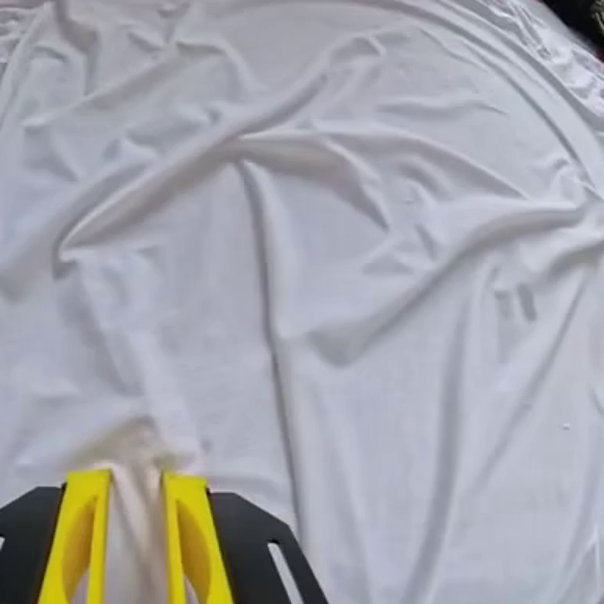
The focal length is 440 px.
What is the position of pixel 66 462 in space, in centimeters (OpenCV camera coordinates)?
(-9.4, 6.1, 15.2)

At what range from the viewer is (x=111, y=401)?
0.170m

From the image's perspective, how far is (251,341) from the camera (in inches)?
7.92

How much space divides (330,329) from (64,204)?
0.458 ft

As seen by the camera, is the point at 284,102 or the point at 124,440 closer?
the point at 124,440

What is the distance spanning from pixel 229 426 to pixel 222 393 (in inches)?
0.58

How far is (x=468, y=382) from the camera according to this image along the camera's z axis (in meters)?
0.233

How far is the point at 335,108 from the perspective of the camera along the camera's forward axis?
10.79 inches

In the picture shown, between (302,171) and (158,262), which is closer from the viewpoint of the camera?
(158,262)

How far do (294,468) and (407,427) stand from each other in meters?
0.062

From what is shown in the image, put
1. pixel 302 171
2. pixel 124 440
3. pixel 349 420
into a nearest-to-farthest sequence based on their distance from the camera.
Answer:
pixel 124 440 → pixel 349 420 → pixel 302 171

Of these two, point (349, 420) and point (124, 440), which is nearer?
point (124, 440)

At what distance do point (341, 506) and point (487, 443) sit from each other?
3.62 inches

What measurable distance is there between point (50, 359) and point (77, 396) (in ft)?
0.070

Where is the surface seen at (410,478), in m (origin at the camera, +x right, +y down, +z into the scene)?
(0.055, 0.078, 0.201)

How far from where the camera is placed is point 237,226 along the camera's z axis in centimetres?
22.2

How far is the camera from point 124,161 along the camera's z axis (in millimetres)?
216

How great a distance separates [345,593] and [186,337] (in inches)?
5.37

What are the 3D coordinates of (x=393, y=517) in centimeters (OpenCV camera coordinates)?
(4.7, 9.4, 19.1)

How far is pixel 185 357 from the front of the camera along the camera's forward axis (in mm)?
188

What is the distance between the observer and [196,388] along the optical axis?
0.184 m

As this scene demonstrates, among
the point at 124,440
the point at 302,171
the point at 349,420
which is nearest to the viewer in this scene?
the point at 124,440

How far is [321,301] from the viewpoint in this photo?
220 millimetres
